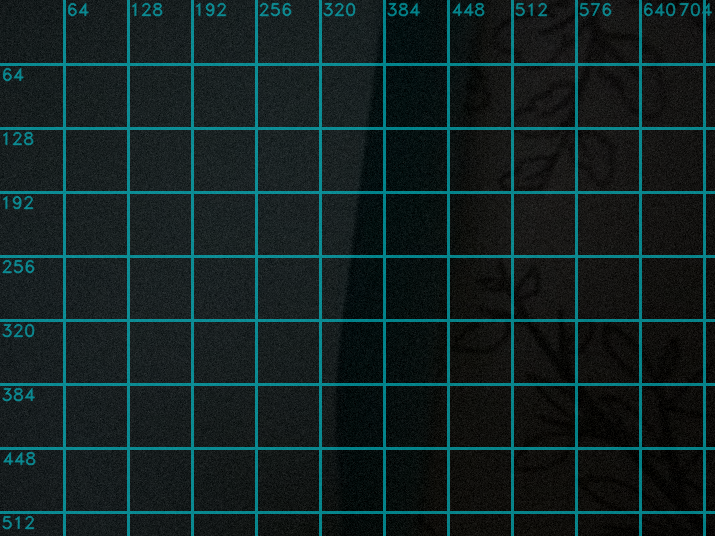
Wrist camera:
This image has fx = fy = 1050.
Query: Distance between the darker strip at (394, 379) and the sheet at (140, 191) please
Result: 2.2 cm.
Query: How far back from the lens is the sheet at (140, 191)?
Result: 7.3 cm.
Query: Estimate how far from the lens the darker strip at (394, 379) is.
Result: 7.0 cm.
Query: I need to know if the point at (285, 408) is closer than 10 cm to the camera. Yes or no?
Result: Yes.
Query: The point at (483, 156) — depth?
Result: 6.3 cm.
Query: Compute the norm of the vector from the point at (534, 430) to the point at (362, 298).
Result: 1.4 cm.
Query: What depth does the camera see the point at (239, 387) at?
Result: 7.4 cm.
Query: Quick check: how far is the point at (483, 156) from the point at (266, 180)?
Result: 1.4 cm.
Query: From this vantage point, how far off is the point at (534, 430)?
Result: 6.8 cm.
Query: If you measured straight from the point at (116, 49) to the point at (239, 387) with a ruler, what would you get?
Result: 2.5 cm.
